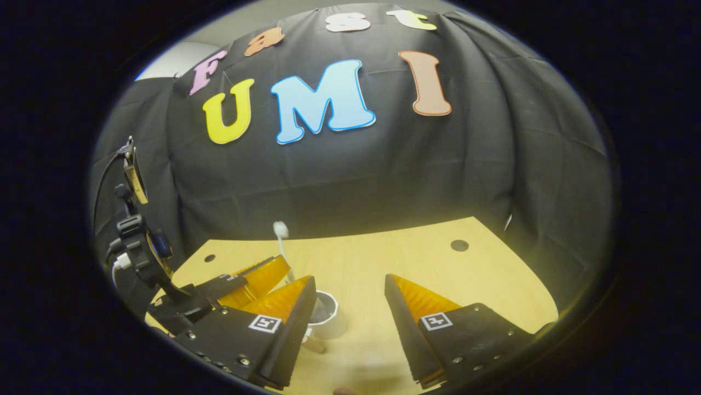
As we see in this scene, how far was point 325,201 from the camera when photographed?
24.12 inches

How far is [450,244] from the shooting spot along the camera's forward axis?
16.37 inches

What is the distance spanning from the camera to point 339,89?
1.547ft

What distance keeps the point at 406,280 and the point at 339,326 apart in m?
0.179

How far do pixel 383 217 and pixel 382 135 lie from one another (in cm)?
31.5

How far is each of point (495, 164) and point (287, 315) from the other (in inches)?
29.68

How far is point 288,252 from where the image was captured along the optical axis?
0.504 m

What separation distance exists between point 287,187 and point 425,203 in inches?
19.64

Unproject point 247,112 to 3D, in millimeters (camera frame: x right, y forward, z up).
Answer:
(-421, 529, 414)

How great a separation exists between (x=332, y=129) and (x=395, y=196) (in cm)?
32.9

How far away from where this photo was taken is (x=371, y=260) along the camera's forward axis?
42.9cm

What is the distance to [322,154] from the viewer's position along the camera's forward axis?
559mm

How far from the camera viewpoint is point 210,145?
0.567 metres

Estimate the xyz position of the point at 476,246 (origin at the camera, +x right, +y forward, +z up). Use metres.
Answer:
(0.337, 0.374, -0.132)

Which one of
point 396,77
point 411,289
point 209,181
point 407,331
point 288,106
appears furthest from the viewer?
point 209,181

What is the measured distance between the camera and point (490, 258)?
0.316 meters

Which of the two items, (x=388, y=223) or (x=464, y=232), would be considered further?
(x=388, y=223)

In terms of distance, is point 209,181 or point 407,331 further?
point 209,181

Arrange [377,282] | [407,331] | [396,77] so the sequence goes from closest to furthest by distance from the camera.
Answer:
[407,331] < [377,282] < [396,77]

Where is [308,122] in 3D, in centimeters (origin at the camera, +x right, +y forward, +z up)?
(-14.5, 52.9, 30.7)

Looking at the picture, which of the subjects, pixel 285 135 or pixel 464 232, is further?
pixel 285 135

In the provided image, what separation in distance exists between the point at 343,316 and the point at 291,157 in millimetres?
559

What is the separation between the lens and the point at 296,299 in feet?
0.328
